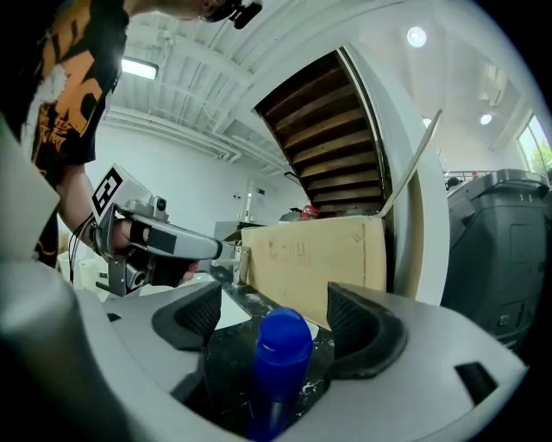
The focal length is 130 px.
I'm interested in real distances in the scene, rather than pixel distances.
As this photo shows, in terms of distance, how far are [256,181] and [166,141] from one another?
2.167 meters

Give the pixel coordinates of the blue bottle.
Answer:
(282, 346)

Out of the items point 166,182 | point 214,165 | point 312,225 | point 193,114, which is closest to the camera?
point 312,225

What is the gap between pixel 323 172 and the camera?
186.5cm

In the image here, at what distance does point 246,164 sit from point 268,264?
9.864 feet

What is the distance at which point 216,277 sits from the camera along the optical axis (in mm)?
572

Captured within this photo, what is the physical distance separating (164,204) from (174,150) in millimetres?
2779

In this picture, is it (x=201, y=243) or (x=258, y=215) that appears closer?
(x=201, y=243)

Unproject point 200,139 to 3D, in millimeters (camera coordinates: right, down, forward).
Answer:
(-1350, -1428, 1936)

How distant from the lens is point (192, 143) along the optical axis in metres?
2.031

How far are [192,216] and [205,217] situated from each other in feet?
0.832

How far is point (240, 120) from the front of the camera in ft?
5.368

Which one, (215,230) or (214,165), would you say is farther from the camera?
(214,165)

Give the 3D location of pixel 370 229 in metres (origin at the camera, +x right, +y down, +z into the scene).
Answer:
(0.184, 0.020, 0.220)

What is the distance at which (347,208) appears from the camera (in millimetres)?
2110

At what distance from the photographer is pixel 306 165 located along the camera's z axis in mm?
2020

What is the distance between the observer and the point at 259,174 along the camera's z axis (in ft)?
10.571

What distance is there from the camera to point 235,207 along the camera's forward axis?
2.831 meters
